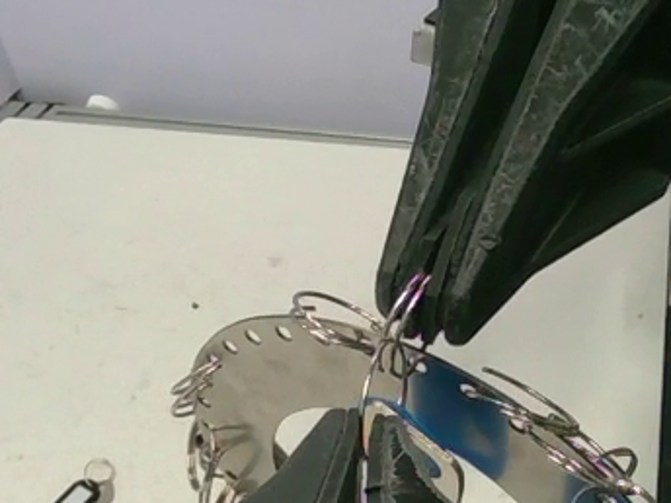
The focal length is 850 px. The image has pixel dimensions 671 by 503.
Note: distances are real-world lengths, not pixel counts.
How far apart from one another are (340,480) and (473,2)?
9.4 centimetres

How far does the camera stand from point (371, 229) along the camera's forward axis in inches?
29.14

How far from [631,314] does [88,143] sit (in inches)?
22.60

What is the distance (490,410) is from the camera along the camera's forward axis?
155 mm

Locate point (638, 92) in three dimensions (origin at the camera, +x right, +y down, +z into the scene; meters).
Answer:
(0.062, -0.032, 0.171)

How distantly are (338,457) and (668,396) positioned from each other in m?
0.502

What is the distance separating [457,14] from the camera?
0.160m

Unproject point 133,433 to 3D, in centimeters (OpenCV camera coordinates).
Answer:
(-14.1, 12.8, 59.3)

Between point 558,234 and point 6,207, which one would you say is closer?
point 558,234

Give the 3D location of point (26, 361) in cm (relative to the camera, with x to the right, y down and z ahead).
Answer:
(-23.7, 8.6, 66.2)

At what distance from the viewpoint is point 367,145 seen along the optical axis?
844 mm

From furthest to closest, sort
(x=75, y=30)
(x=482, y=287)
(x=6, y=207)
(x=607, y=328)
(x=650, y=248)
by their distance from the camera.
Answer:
(x=75, y=30), (x=6, y=207), (x=650, y=248), (x=607, y=328), (x=482, y=287)

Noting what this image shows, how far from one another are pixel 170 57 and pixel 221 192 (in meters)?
0.215

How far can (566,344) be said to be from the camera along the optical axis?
2.001 ft

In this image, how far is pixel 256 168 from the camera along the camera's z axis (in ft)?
2.742

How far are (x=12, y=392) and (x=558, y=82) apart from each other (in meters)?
0.580

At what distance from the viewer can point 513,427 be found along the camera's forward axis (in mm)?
156

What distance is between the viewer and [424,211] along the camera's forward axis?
153 mm

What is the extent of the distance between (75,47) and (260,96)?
0.219 metres

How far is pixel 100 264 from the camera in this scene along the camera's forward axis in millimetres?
747

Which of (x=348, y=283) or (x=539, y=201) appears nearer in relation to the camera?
(x=539, y=201)

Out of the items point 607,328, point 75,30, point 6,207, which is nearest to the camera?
point 607,328

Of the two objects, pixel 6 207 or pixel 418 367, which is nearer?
pixel 418 367
